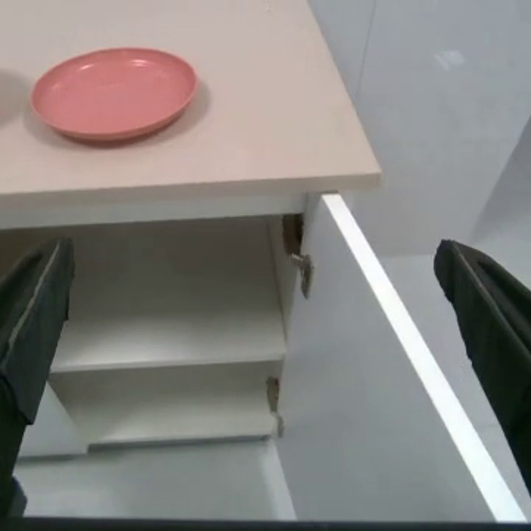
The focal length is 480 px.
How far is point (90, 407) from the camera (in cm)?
96.8
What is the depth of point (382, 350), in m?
0.383
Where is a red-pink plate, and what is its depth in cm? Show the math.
Pixel: (114, 93)
Endpoints: (33, 95), (193, 95)
Apparent span = 193 − 33 = 160 px
True span ≈ 16.8 cm
Depth = focal length × true span ÷ apparent span = 480 × 16.8 ÷ 160 = 50.4 cm
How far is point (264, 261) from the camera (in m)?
0.849
